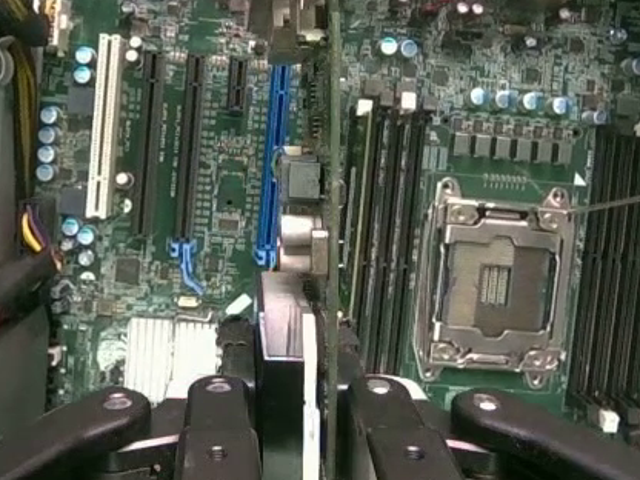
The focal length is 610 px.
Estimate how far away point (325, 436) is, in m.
0.116
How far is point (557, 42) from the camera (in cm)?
29.8
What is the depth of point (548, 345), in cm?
30.2
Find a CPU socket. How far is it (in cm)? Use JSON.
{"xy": [493, 257], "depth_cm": 29.8}
